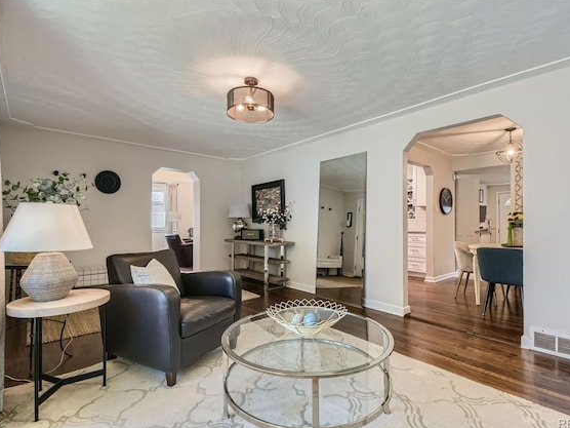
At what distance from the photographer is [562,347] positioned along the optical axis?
2.39 m

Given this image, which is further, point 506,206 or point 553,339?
point 506,206

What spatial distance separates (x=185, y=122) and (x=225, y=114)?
0.65 meters

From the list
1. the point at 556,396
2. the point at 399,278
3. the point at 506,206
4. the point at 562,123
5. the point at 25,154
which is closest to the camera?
the point at 556,396

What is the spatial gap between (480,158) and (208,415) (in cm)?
605

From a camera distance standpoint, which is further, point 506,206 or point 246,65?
point 506,206

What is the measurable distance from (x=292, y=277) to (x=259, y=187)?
71.5 inches

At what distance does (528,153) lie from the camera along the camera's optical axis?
2.60 metres

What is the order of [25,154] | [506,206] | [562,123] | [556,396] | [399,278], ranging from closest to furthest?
[556,396]
[562,123]
[399,278]
[25,154]
[506,206]

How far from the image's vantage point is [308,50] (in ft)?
7.46

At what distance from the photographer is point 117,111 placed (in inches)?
142

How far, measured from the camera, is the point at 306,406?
1.82m

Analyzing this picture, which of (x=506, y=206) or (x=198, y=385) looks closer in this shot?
(x=198, y=385)

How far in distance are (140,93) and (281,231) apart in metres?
3.11

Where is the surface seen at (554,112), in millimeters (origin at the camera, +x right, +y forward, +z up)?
(2247, 2471, 846)

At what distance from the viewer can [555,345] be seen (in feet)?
7.95

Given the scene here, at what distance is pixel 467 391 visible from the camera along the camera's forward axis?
1.94 m

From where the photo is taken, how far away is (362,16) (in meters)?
1.87

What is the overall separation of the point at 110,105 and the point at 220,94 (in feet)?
4.23

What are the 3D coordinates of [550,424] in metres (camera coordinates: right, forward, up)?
(1.44, 1.61, -1.14)

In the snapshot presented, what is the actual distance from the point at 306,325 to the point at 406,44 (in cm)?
203

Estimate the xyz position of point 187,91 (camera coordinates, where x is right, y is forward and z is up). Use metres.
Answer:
(-0.96, 3.04, 1.20)

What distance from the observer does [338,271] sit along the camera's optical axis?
4.47m
